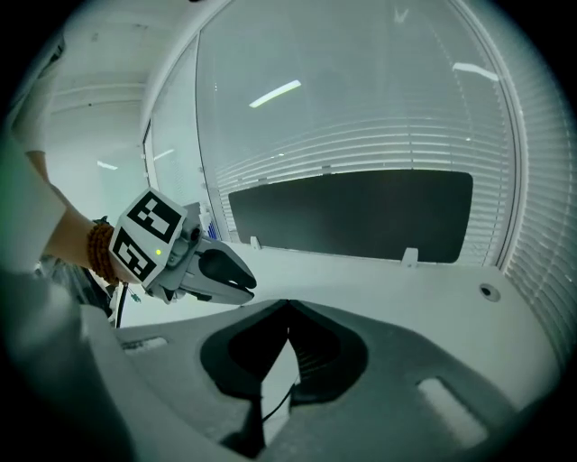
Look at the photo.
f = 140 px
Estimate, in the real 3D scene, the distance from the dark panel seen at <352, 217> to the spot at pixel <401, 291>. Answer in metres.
0.218 m
